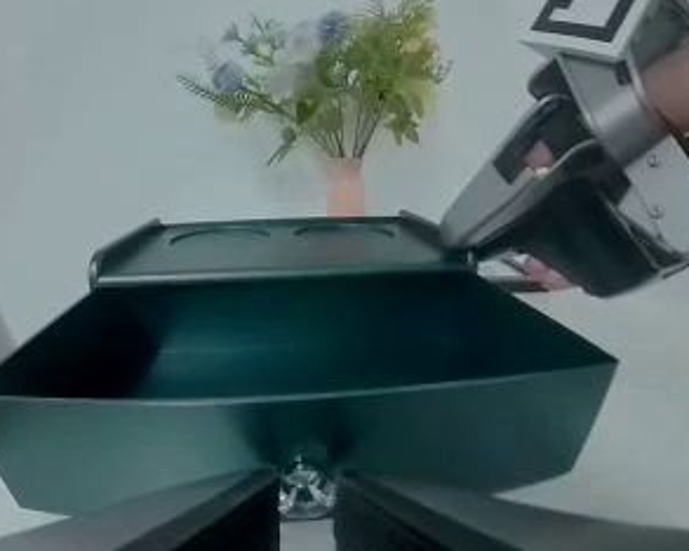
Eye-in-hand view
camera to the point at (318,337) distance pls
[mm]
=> It's about 226 millimeters away.
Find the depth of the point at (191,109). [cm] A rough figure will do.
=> 47 centimeters, roughly.
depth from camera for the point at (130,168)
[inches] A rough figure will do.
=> Estimated at 19 inches.
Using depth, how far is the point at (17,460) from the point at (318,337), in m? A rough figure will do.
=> Approximately 0.18 meters.
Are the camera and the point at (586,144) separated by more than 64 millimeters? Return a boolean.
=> true
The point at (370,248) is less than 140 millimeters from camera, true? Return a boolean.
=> false
